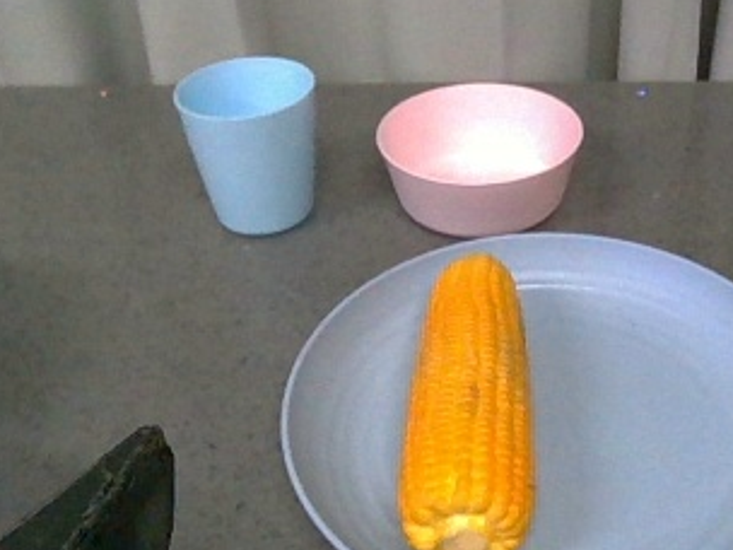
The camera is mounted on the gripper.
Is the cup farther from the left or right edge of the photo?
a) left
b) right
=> b
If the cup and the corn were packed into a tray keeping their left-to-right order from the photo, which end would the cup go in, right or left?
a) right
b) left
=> b
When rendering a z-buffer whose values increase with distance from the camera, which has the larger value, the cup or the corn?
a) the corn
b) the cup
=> b
